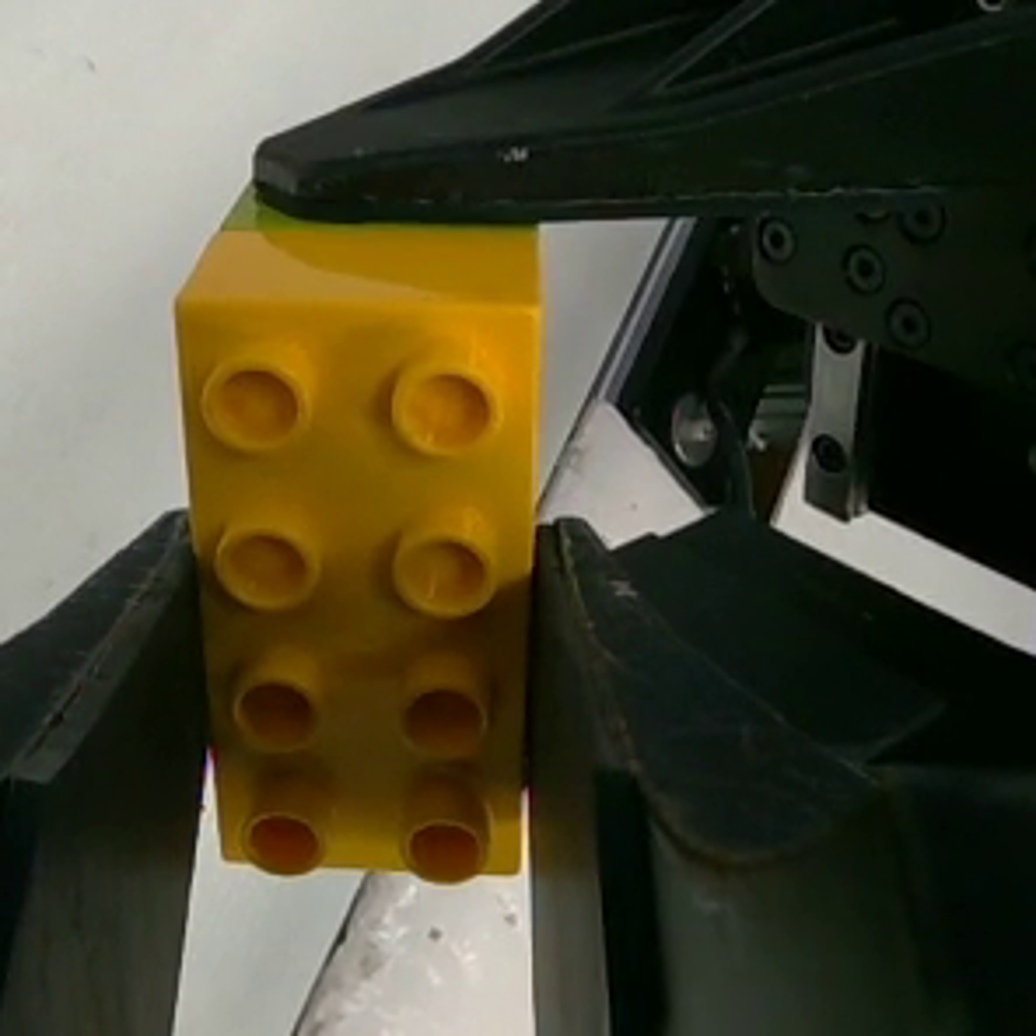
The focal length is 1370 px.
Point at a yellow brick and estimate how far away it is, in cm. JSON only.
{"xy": [355, 355], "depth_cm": 11.6}
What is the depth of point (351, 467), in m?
0.12
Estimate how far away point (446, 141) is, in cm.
13.3
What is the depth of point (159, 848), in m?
0.11
